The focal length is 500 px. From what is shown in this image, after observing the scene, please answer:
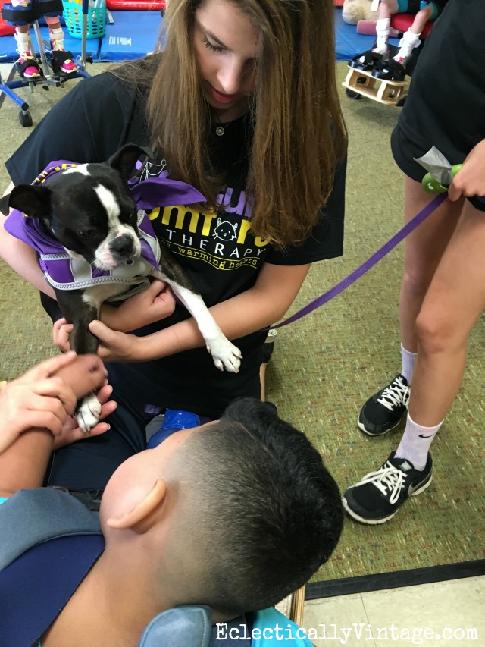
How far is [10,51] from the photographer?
3.54 meters

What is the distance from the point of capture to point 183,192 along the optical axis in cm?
94

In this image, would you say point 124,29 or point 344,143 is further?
point 124,29

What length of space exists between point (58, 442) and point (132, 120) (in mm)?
689

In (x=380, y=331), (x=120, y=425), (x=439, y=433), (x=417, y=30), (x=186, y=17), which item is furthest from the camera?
(x=417, y=30)

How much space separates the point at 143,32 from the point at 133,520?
4.18 metres

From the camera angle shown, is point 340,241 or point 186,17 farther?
point 340,241

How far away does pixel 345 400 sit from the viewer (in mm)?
1747

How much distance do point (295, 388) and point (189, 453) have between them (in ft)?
3.86

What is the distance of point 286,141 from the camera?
917 millimetres

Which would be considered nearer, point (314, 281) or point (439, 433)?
point (439, 433)

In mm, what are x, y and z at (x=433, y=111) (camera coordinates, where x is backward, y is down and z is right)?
(-1167, -496, 445)

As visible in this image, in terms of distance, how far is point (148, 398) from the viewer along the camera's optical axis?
129 centimetres

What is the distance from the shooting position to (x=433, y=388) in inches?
50.2

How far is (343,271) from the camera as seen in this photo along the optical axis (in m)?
2.22

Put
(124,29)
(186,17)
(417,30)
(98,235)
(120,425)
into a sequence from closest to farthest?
(186,17) < (98,235) < (120,425) < (417,30) < (124,29)

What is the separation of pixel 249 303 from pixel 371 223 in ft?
4.95

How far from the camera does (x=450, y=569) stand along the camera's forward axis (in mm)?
1353

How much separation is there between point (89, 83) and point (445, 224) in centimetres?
93

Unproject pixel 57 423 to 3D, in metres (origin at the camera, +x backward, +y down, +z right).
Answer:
(-0.87, 0.17, -0.32)

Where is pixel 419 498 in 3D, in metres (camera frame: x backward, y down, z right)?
(-1.50, 0.53, 0.53)

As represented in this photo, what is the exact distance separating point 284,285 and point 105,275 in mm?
407

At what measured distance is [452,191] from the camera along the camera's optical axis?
106 centimetres
